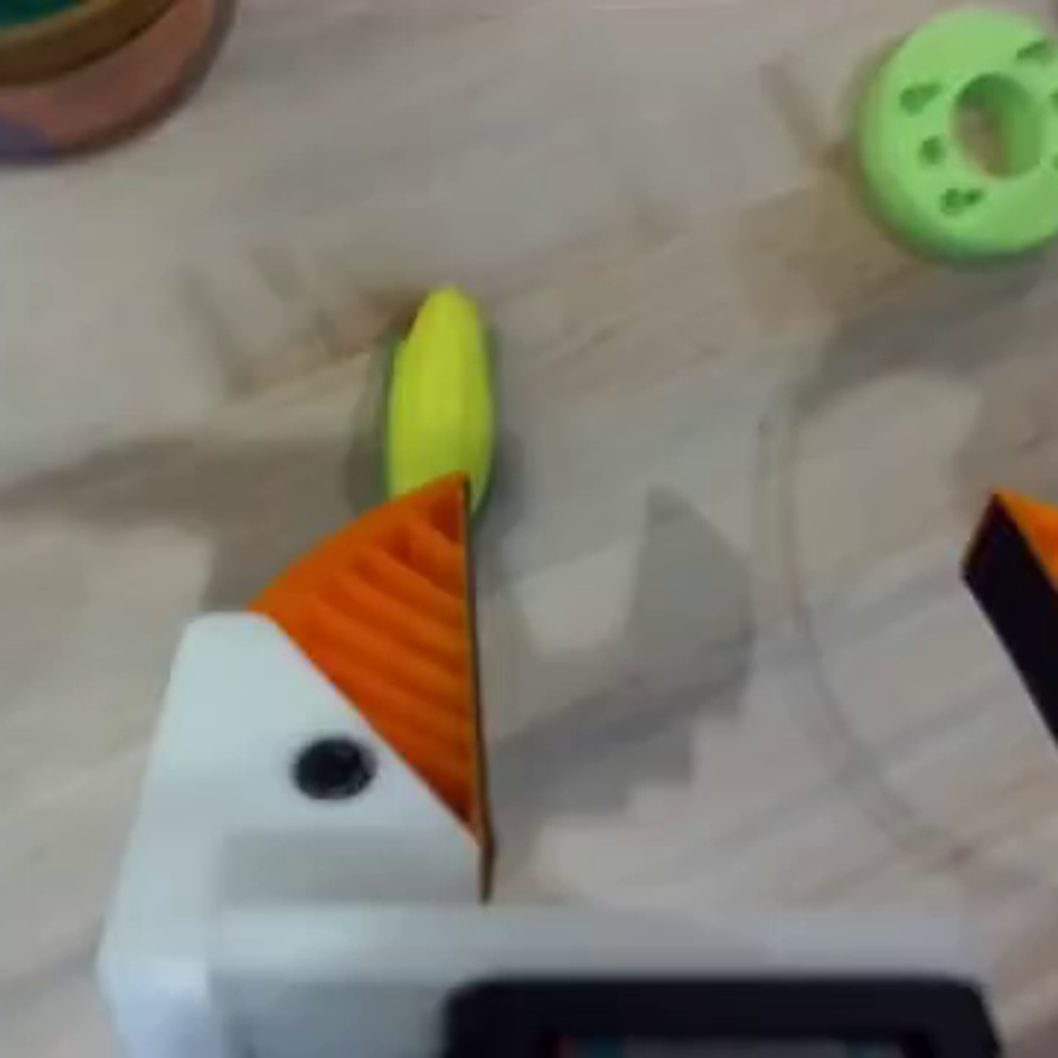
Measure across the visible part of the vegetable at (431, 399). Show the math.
Real size ~ 3.6 cm
Endpoints: (383, 399), (495, 399)
Size in pixels = 495 - 383 = 112 px
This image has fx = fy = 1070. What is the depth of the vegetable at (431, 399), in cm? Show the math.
Distance = focal length * real size / size in pixels = 1070 * 3.6 / 112 = 34.4 cm
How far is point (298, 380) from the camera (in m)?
0.361
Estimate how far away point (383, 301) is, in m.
0.371
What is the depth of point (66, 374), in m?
0.346
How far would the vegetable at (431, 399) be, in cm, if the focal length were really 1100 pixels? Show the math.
Distance = focal length * real size / size in pixels = 1100 * 3.6 / 112 = 35.4 cm
